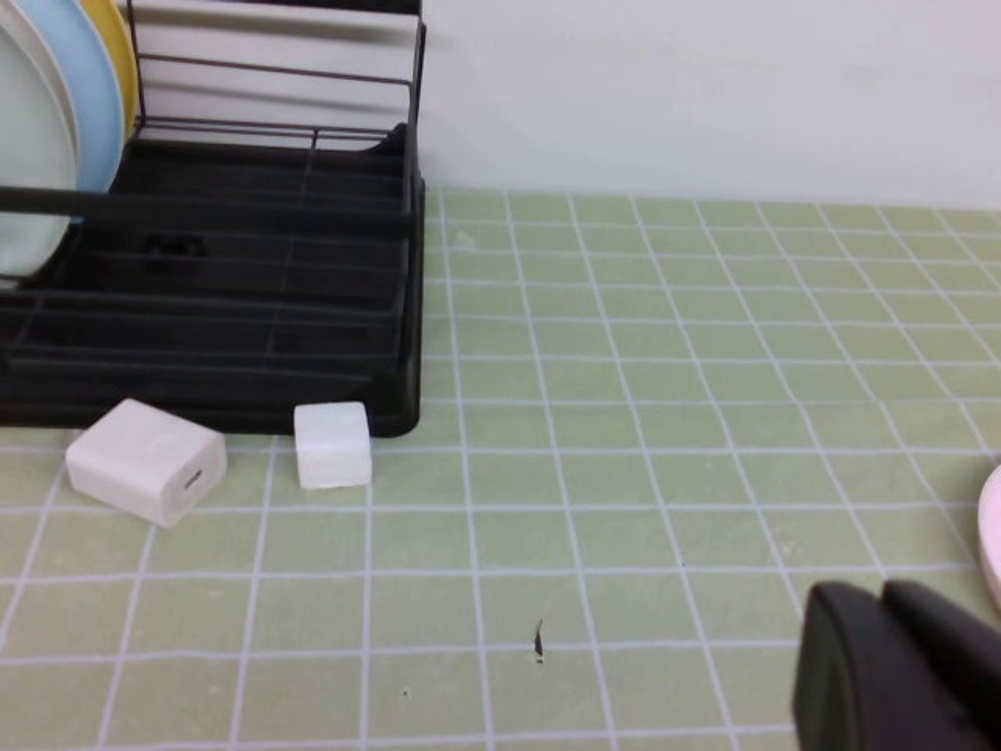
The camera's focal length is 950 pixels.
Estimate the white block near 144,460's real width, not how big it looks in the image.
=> Approximately 6.2 cm
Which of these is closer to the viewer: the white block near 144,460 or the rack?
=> The white block
